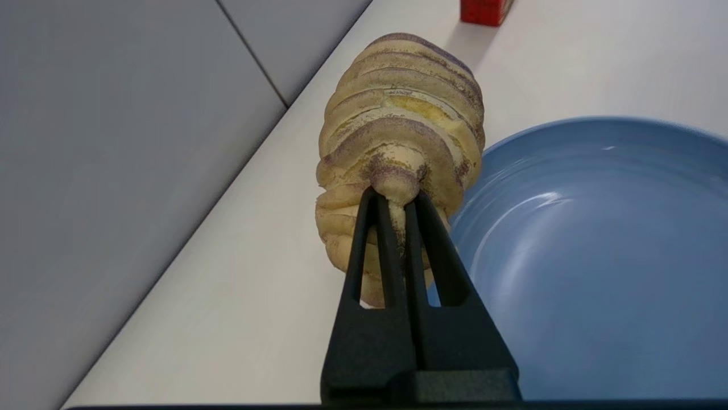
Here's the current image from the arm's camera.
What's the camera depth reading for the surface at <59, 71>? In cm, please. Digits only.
17.8
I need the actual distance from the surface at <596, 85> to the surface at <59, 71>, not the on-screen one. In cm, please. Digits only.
32.0
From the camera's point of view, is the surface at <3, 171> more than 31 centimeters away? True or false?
False.
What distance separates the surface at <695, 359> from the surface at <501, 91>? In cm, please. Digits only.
19.6
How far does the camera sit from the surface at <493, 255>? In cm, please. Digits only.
21.5
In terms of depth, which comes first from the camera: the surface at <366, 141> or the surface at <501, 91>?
surface at <366, 141>
